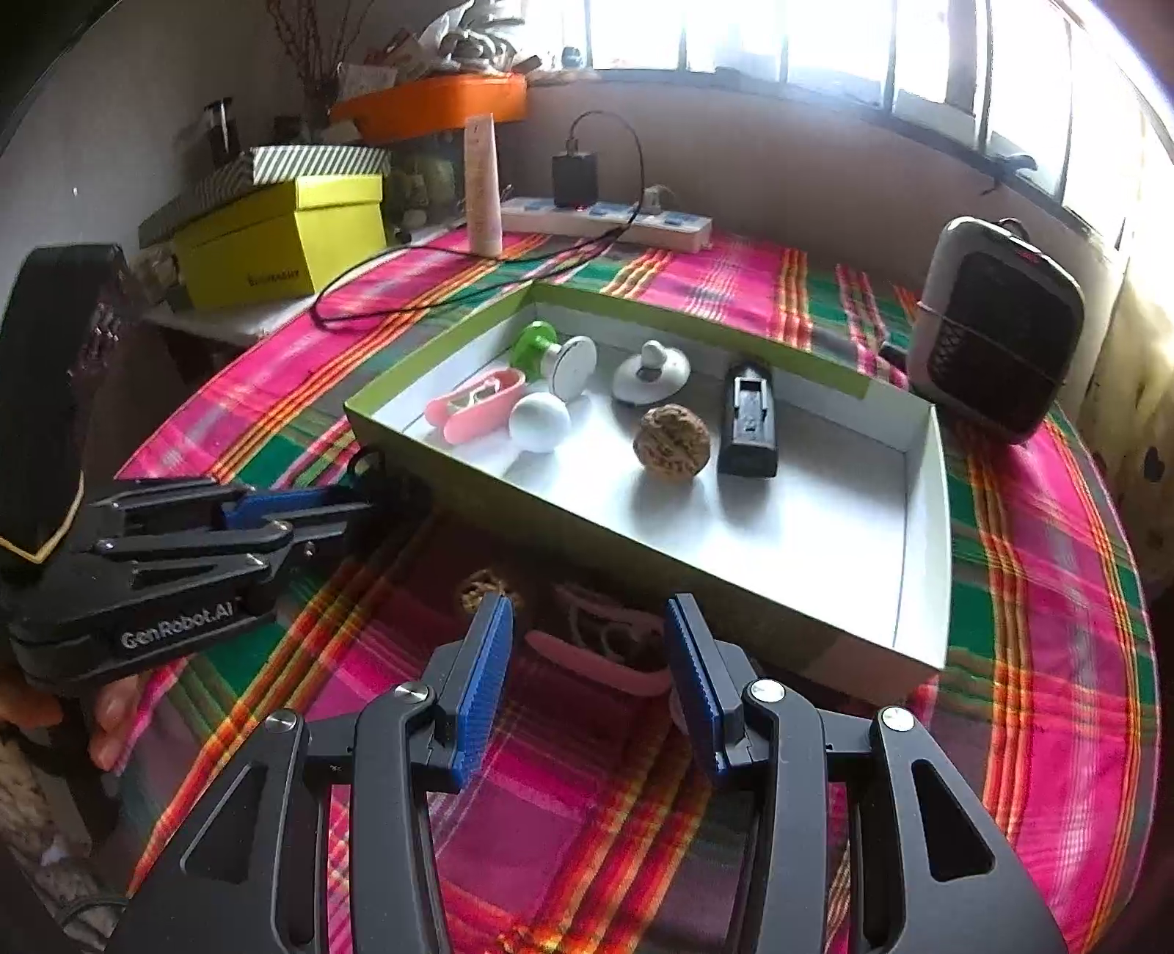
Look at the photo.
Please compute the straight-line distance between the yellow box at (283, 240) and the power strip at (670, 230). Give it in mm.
Around 388 millimeters.
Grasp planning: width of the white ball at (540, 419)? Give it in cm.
Around 2.7 centimeters.
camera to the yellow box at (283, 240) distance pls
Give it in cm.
Around 32.5 centimeters.
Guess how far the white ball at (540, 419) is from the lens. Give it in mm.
Around 186 millimeters.
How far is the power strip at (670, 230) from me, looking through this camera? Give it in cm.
Around 38.2 centimeters.
